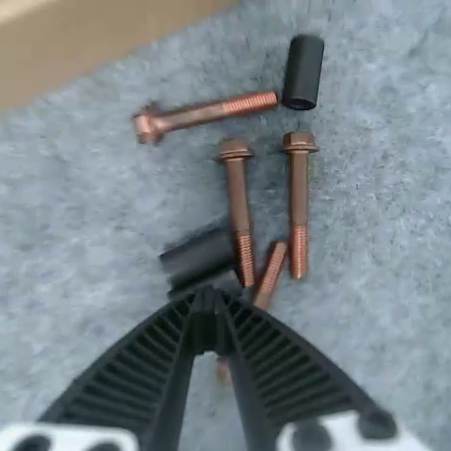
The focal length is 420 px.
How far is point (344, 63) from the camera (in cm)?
23.4
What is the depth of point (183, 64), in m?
0.225
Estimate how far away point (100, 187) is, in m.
0.216
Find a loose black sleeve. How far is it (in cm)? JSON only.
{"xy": [303, 70], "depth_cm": 21.5}
